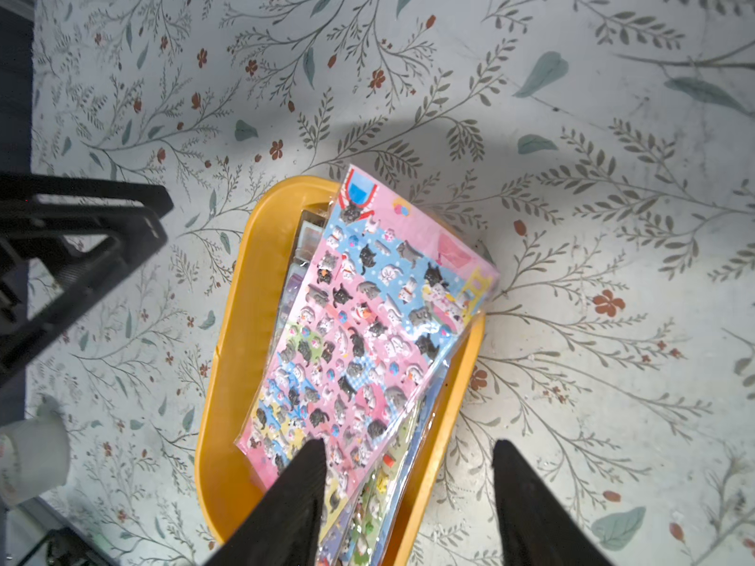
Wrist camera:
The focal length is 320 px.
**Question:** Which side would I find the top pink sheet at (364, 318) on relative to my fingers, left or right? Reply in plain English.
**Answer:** It's left for the top pink sheet at (364, 318).

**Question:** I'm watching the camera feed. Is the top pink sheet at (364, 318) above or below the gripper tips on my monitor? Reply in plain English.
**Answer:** The top pink sheet at (364, 318) appears above the gripper tips in the picture.

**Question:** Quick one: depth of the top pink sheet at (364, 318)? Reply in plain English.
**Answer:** Its depth is about 17.4 cm.

